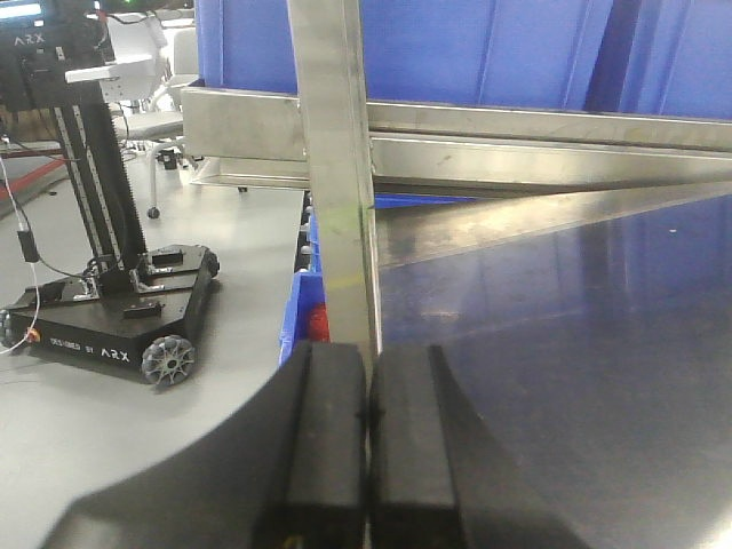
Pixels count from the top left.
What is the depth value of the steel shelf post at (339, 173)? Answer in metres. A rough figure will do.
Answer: That's 0.58 m.
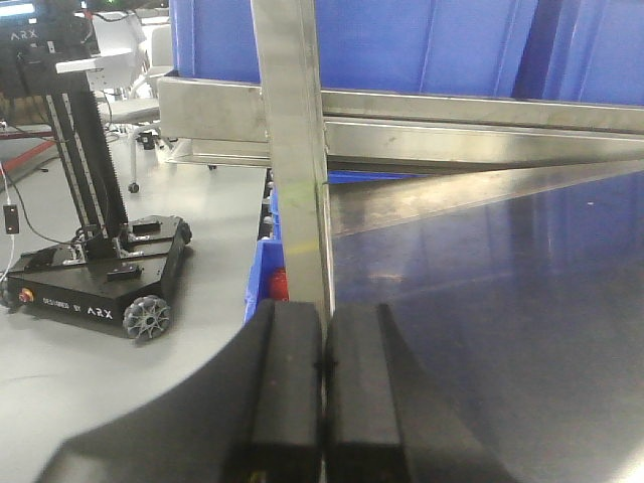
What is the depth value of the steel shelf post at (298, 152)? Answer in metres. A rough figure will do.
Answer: That's 0.58 m.
